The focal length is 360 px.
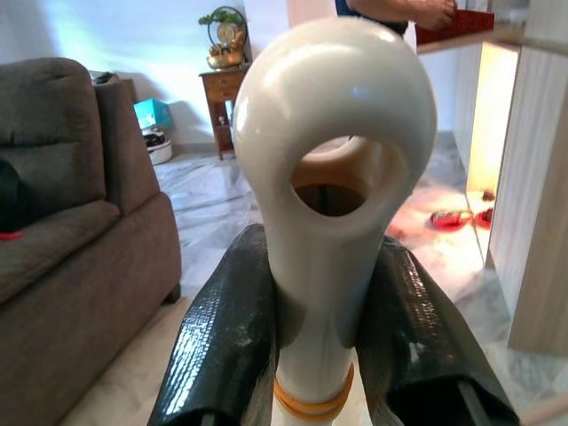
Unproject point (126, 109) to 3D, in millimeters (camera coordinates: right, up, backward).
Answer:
(-491, 310, -1101)

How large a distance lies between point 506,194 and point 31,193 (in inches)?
55.12

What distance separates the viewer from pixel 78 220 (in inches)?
37.30

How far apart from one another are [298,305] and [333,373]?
0.032 m

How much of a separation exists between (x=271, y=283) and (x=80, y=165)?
3.503ft

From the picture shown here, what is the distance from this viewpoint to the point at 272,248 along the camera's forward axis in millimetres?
68

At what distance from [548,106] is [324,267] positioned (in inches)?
40.25

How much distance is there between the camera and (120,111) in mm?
1081

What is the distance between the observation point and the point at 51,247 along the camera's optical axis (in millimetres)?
872

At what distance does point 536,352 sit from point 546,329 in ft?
0.308

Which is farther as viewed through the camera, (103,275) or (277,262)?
(103,275)

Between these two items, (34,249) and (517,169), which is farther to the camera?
(517,169)

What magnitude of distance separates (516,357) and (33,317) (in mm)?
1271

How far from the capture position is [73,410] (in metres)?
1.054

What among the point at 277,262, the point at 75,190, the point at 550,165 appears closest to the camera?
the point at 277,262

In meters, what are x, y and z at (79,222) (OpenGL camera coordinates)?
(-0.545, -0.031, -0.943)

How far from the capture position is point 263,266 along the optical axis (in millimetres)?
74

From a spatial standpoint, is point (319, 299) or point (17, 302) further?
point (17, 302)

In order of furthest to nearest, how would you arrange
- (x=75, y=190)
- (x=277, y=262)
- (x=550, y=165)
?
(x=75, y=190) → (x=550, y=165) → (x=277, y=262)

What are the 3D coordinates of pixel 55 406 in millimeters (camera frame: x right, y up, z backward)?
(-586, -497, -908)

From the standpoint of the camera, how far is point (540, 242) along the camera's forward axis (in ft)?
2.836

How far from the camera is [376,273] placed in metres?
0.077

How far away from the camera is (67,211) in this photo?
96.2 cm
